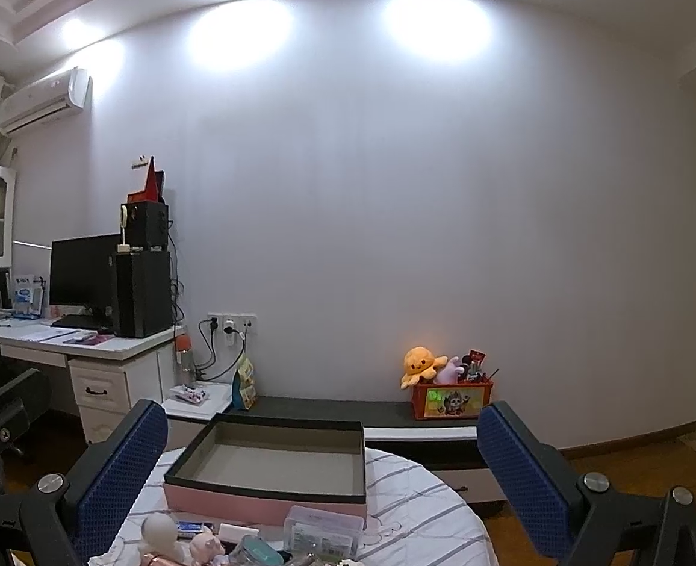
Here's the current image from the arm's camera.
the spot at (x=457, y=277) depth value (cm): 157
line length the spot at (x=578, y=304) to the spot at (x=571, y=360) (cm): 27
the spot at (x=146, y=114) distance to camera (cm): 160
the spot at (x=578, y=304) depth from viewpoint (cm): 155
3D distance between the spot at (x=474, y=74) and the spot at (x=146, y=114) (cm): 167
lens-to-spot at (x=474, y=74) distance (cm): 153
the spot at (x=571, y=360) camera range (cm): 156
